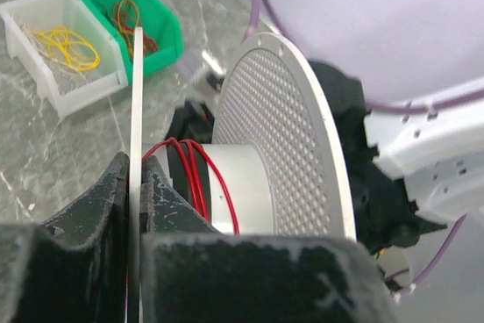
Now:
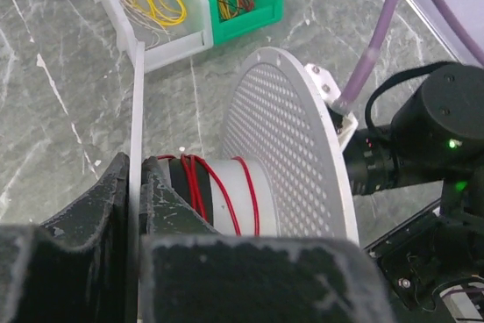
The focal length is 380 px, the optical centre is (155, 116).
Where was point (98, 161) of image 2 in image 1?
[32, 205]
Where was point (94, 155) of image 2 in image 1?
[27, 200]
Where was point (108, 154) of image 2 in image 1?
[41, 196]
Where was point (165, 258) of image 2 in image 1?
on the gripper
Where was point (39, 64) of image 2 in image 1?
out of view
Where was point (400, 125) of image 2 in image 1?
moved
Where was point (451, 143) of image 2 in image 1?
hidden
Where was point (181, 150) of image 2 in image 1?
hidden
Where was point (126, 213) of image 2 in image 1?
on the gripper
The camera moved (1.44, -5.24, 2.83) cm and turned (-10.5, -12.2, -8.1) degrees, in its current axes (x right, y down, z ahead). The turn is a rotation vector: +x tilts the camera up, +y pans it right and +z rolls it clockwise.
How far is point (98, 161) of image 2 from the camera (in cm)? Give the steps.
In image 1: (32, 205)
Lens distortion: small
Without the rotation = (32, 205) rotated by (10.5, 12.2, 8.1) degrees = (113, 120)
Shift in y = 120 - 161 = -41 px
Pixels from centre = 120 - 116 = 4 px
Depth = (focal length × move down - pixels from centre × move ahead) / shift = (380 × (-5.24) - 4 × 2.83) / (-41) = (-1991.2 - 11.32) / (-41) = -2002.52 / (-41) = 48.8 cm
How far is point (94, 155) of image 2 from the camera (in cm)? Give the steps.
In image 1: (27, 200)
Lens distortion: small
Without the rotation = (27, 200) rotated by (10.5, 12.2, 8.1) degrees = (109, 115)
Shift in y = 115 - 155 = -40 px
Pixels from centre = 115 - 116 = -1 px
Depth = (focal length × move down - pixels from centre × move ahead) / shift = (380 × (-5.24) - (-1) × 2.83) / (-40) = (-1991.2 - (-2.83)) / (-40) = -1988.37 / (-40) = 49.7 cm
